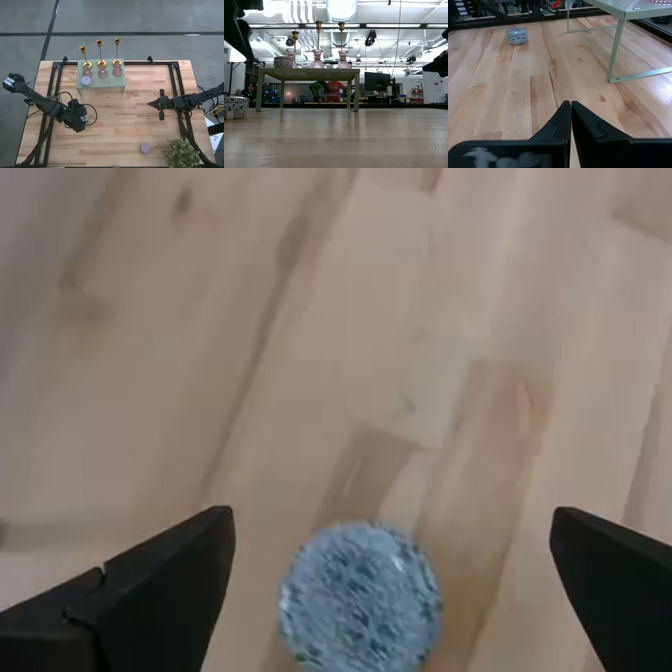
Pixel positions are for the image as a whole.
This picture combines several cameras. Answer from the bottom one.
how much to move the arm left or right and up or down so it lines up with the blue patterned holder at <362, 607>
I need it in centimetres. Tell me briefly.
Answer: Roughly 0.6 centimetres left and 6.5 centimetres down.
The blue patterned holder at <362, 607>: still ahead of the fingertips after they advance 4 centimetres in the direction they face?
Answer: yep
